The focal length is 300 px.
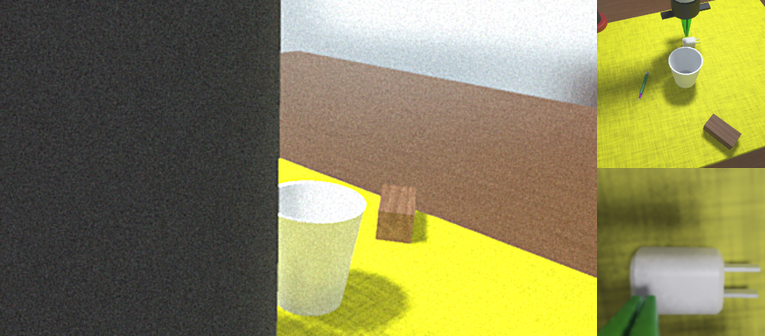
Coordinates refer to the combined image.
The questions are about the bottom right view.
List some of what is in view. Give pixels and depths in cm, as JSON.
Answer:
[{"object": "plug", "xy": [685, 279], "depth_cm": 12.4}]

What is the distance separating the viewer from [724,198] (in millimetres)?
141

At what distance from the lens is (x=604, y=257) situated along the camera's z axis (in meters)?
0.15

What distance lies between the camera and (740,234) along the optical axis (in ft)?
0.48

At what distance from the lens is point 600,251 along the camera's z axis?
15.0 centimetres
